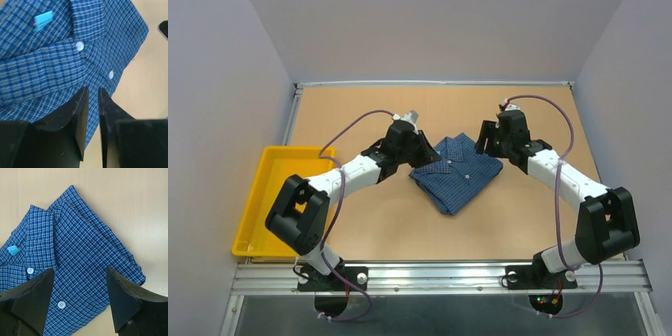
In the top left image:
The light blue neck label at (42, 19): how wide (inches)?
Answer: I'd say 0.5 in.
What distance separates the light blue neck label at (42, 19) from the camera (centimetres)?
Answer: 18.4 cm from the camera.
